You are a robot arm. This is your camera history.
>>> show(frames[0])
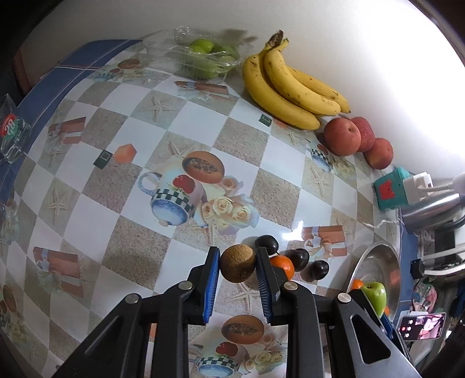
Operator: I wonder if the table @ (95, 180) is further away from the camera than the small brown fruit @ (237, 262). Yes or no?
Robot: yes
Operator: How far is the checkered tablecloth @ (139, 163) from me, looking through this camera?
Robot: I'd say 18.6 cm.
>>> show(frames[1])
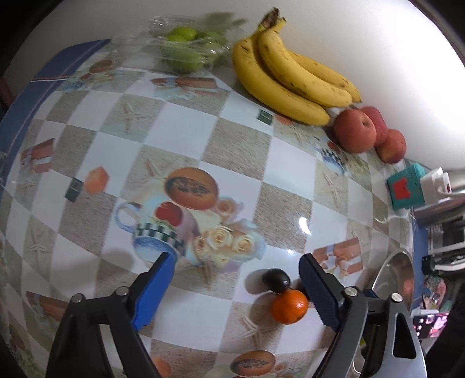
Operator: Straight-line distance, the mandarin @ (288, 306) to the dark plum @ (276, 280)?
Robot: That's roughly 2.8 cm.
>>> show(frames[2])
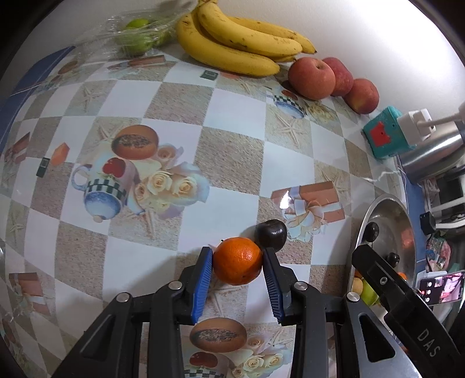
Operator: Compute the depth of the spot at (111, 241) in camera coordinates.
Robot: About 12.4 cm.
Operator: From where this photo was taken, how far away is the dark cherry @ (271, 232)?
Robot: That's 13.9 cm.
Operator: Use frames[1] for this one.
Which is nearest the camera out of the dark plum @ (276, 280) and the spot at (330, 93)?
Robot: The dark plum @ (276, 280), I think.
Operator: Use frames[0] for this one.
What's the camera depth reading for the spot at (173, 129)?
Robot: The camera is 20.8 cm from the spot at (173, 129).
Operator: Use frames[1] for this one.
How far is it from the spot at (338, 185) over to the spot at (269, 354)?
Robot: It comes to 22.6 cm.
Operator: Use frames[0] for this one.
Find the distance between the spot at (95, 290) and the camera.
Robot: Roughly 13.3 cm.
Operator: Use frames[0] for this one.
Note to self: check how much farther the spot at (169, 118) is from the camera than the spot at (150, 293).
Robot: It's 5.7 cm farther away.
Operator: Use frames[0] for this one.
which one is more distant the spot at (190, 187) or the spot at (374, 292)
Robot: I think the spot at (190, 187).
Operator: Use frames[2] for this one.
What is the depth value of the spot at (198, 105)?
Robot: 16.8 cm.
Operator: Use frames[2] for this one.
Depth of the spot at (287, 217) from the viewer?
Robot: That's 16.8 cm.
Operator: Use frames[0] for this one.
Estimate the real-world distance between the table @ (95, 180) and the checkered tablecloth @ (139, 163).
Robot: Around 6.1 cm.
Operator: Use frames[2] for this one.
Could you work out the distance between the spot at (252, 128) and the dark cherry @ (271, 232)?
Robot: About 11.1 cm, straight-line.
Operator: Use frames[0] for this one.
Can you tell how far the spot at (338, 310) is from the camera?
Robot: Somewhere near 5.5 cm.
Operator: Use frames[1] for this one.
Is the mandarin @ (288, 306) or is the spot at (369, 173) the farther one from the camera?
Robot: The spot at (369, 173) lies farther out.
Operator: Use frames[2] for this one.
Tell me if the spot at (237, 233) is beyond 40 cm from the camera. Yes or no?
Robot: no
